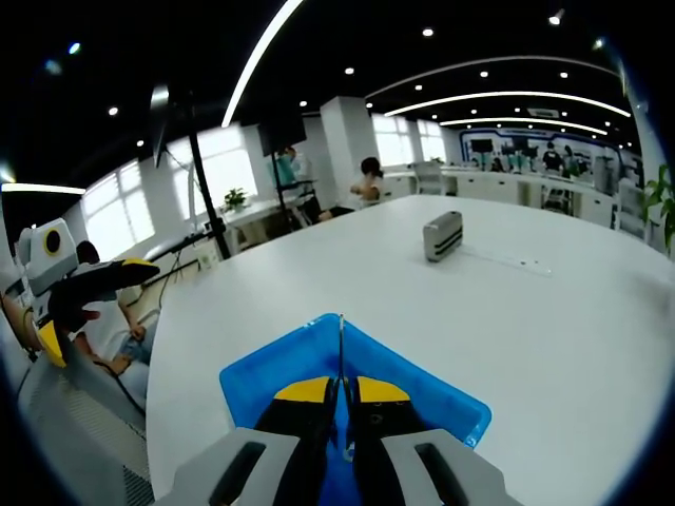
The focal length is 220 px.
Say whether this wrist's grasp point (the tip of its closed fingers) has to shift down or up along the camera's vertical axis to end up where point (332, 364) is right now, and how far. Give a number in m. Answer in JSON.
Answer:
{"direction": "down", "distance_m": 0.030}

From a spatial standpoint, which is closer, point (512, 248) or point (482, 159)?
point (512, 248)

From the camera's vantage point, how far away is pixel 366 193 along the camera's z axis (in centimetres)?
218.0

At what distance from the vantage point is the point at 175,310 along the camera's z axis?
1.280 feet

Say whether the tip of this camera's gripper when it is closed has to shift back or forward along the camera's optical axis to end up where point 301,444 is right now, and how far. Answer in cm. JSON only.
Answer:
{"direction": "back", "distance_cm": 7.6}

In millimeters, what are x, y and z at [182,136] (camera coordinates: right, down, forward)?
(-3013, -2587, 2883)

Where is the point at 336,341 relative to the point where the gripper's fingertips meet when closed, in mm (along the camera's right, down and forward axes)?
(-7, 6, 83)

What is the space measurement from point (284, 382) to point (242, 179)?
14.752ft

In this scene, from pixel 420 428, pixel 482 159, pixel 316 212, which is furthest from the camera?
pixel 482 159

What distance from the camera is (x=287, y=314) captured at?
0.314 m

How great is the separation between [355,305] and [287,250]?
13.73 inches

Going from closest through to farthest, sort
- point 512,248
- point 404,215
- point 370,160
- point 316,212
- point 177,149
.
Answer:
point 512,248
point 404,215
point 370,160
point 316,212
point 177,149

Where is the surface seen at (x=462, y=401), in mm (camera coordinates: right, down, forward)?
(71, 76, 100)

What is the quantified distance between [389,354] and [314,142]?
4977 millimetres

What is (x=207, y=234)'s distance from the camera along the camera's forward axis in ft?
2.430

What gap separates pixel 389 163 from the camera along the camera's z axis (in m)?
4.902

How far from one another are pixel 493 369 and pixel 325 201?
4.780m

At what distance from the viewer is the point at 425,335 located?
0.739 feet

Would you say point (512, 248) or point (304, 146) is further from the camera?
point (304, 146)

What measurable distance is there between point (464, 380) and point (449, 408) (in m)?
0.070

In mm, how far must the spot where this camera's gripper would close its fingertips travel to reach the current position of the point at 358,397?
49

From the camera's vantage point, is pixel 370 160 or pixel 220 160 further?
pixel 220 160

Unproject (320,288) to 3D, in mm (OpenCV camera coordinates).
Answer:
(-33, 28, 367)

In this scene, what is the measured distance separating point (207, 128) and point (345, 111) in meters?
2.684

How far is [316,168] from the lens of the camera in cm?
437.0

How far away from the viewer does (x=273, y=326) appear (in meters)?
0.292

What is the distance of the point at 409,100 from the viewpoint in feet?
12.674
